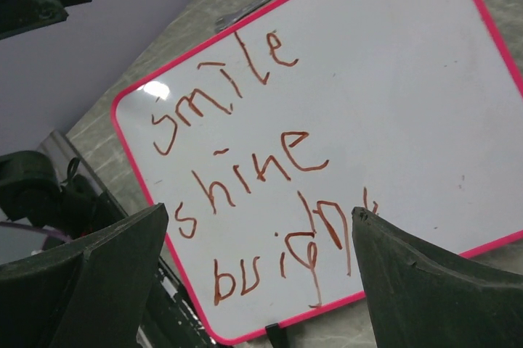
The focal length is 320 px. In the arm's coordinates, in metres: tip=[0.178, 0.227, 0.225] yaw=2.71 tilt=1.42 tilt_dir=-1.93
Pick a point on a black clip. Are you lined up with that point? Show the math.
Black clip: pixel (275, 331)
Where the gripper would land if lowered vertically: (339, 282)
Error right in the picture ≈ -0.067 m
Error up in the picture ≈ -0.039 m
Picture right, in the arm's axes = (cos(yaw), sin(yaw)) = (cos(2.71), sin(2.71)) = (-0.908, 0.418)
Picture up, in the arm's axes = (-sin(yaw), cos(yaw)) = (-0.418, -0.908)
Move = error right × picture right + error up × picture up = -0.067 × (-0.908, 0.418) + (-0.039) × (-0.418, -0.908) = (0.077, 0.007) m
Goal = tip + move = (0.178, 0.227) + (0.077, 0.007) = (0.255, 0.234) m
Distance to move = √(0.077² + 0.007²) = 0.077 m
Lined up (within 0.02 m)? 0.077 ≥ 0.02, so no
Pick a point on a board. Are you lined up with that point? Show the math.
Board: pixel (352, 103)
Where the gripper would land if lowered vertically: (339, 282)
Error right in the picture ≈ 0.044 m
Error up in the picture ≈ 0.136 m
Picture right, in the arm's axes = (cos(yaw), sin(yaw)) = (cos(2.71), sin(2.71)) = (-0.908, 0.418)
Picture up, in the arm's axes = (-sin(yaw), cos(yaw)) = (-0.418, -0.908)
Move = error right × picture right + error up × picture up = 0.044 × (-0.908, 0.418) + 0.136 × (-0.418, -0.908) = (-0.097, -0.105) m
Goal = tip + move = (0.178, 0.227) + (-0.097, -0.105) = (0.081, 0.122) m
Distance to move = √((-0.097)² + (-0.105)²) = 0.143 m
Lined up (within 0.02 m)? 0.143 ≥ 0.02, so no
